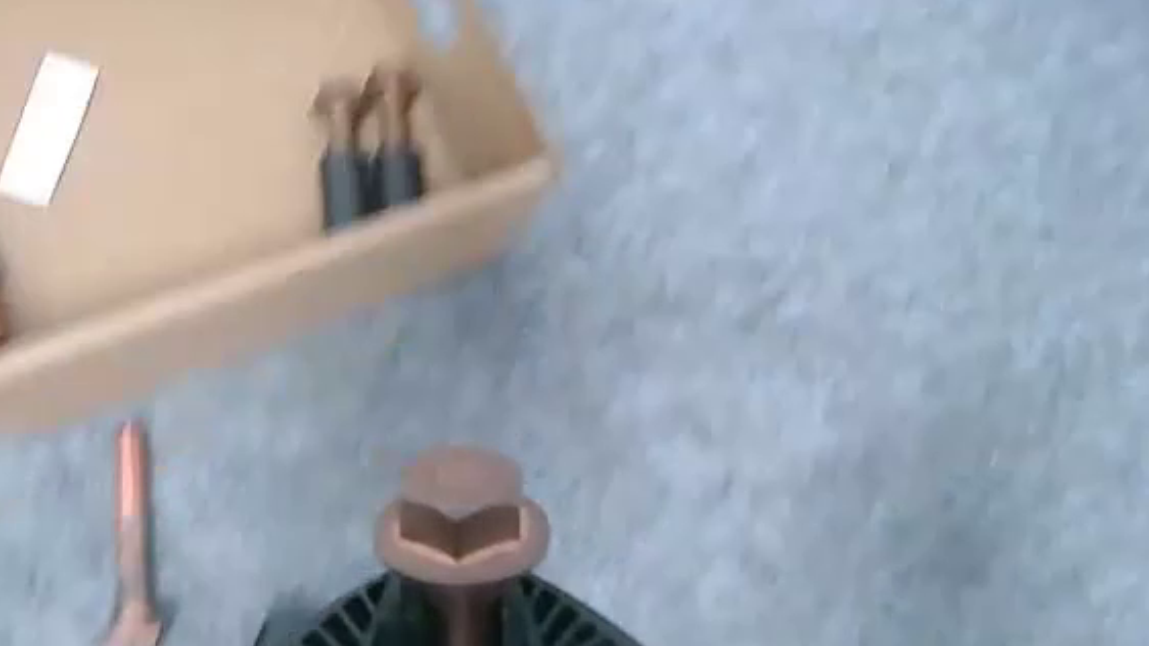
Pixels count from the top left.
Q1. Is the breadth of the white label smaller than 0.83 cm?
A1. no

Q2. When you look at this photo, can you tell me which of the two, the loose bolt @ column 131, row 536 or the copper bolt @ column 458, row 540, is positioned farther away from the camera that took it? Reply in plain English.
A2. The loose bolt.

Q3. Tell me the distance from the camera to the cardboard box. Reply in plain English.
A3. The depth is 26.3 cm.

